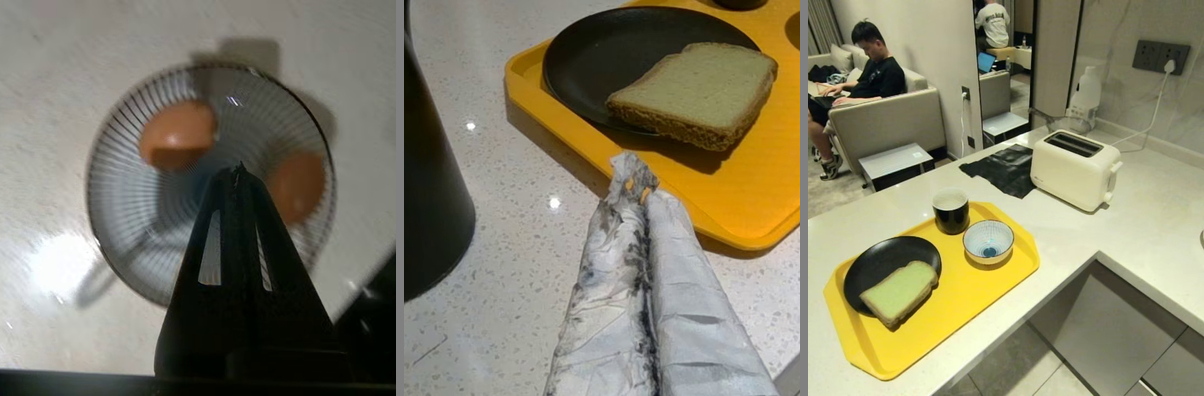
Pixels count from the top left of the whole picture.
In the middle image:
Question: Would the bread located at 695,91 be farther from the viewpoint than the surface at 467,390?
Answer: yep

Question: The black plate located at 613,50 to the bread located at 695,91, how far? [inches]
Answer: That's roughly 4.8 in.

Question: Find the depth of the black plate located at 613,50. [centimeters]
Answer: It's 49.7 cm away.

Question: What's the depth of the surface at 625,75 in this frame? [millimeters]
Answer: I'd estimate 477 mm.

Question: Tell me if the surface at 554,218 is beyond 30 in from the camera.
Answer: nope

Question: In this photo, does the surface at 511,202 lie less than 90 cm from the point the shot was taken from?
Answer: yep

